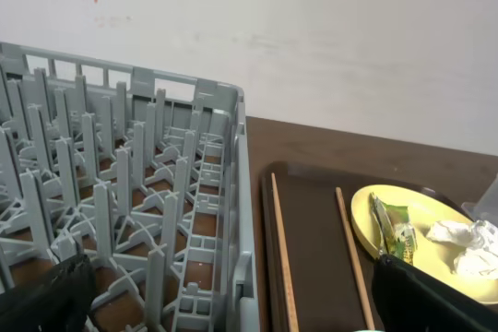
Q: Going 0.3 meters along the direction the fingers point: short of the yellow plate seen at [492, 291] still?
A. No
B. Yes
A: A
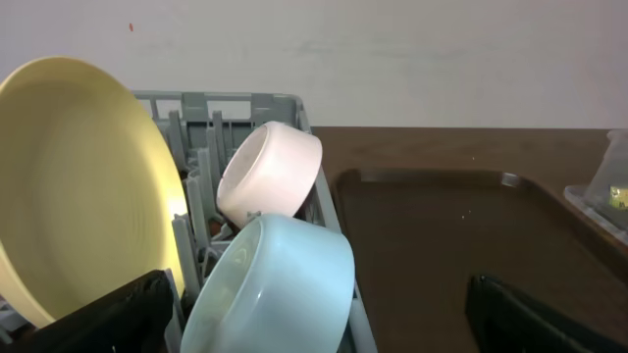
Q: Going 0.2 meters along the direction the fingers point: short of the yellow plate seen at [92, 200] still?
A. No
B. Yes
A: A
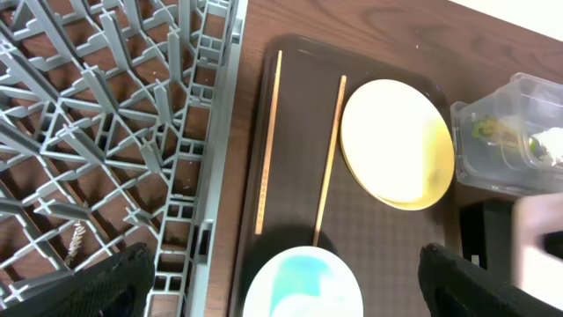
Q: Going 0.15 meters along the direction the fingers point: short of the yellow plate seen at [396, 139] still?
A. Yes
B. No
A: A
